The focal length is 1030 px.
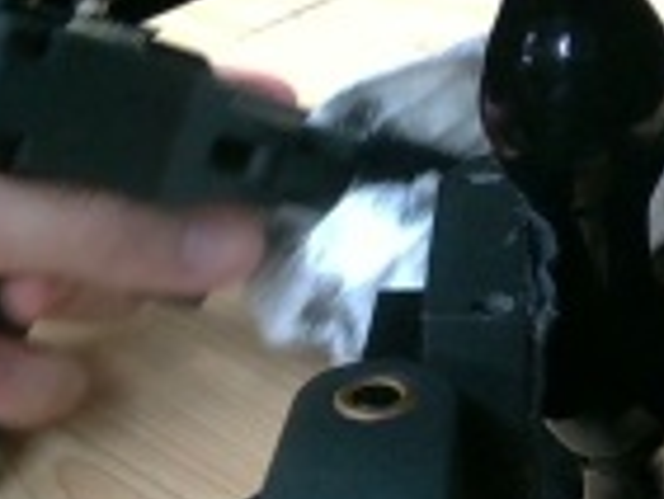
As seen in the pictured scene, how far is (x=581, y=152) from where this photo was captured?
79 mm

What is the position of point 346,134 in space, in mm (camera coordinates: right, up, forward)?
(4, 27, 241)

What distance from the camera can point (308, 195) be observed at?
9.32 inches

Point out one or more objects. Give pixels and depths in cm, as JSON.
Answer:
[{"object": "glossy black turned post", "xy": [562, 68], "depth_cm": 7.7}]

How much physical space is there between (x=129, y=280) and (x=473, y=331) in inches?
6.49

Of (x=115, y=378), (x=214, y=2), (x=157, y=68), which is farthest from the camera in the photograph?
(x=214, y=2)

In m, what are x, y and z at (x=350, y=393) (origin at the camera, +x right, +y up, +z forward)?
(0.002, -0.010, 0.074)

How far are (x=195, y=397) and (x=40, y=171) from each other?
84 millimetres

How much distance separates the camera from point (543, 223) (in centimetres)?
8.6

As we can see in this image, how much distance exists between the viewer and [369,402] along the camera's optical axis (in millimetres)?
75

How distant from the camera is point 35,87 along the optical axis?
0.214 m

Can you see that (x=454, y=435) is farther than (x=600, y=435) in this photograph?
No

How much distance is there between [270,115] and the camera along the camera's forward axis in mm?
227

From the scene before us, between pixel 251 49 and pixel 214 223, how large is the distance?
10.37 inches

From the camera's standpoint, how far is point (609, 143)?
0.257 ft

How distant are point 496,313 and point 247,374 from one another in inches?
8.30

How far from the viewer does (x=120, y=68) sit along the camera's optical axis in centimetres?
21.7
